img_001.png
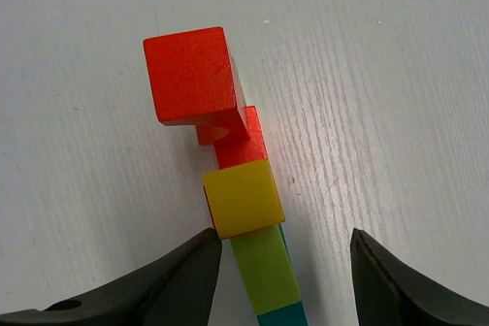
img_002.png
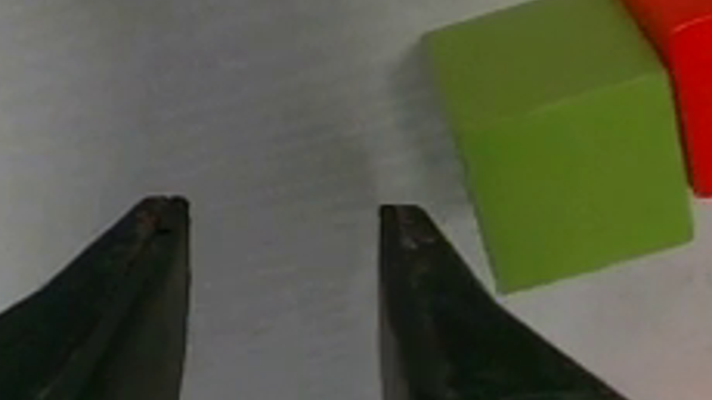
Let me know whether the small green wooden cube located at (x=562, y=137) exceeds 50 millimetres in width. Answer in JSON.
{"answer": false}
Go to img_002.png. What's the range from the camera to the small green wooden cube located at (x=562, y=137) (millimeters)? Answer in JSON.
{"answer_mm": 138}
